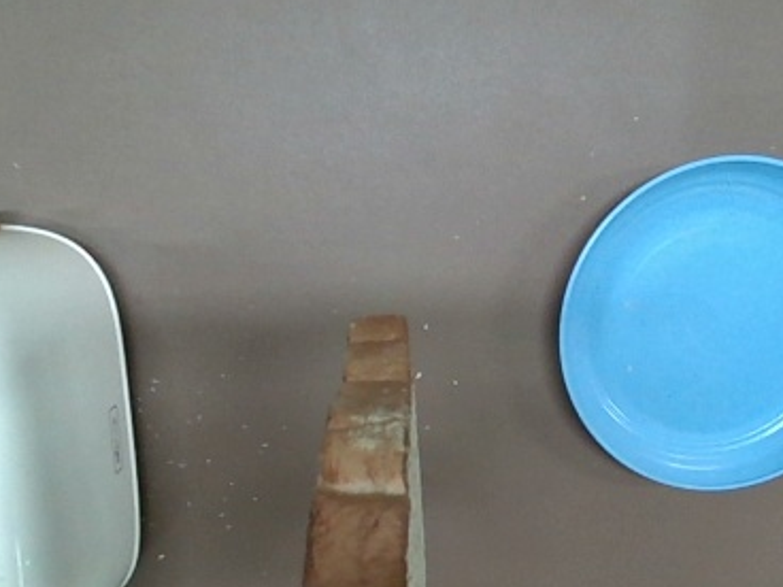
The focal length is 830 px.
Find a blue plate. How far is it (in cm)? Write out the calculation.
Pixel: (728, 296)
Opposite edges: (725, 158), (725, 488)
Size in the image = 488 - 158 = 330 px
Physical size: about 19.8 cm
Distance from the camera = focal length * physical size / size in the image = 830 * 19.8 / 330 = 49.8 cm
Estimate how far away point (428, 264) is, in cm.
48.7
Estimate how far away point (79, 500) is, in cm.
40.7
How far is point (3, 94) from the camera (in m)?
0.454
